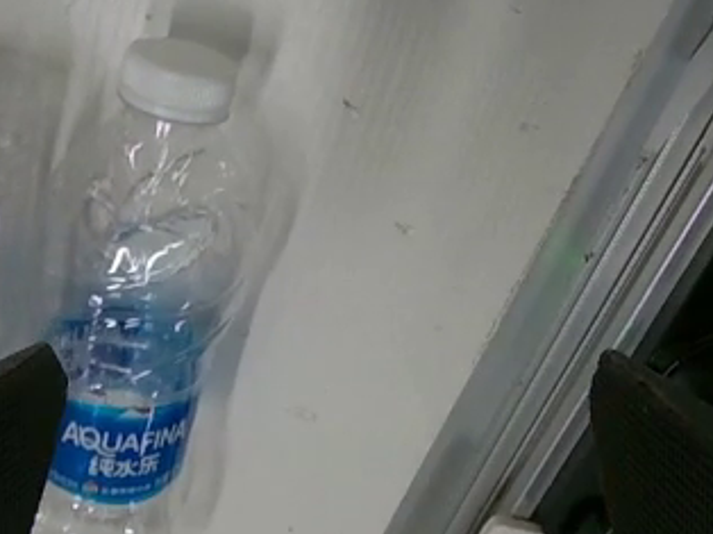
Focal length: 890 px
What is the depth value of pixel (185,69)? The depth is 25 cm.
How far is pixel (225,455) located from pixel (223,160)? Around 13 cm.
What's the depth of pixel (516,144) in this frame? Approximately 30 cm.
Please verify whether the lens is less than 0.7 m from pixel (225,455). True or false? true
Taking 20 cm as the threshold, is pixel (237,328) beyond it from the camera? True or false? true
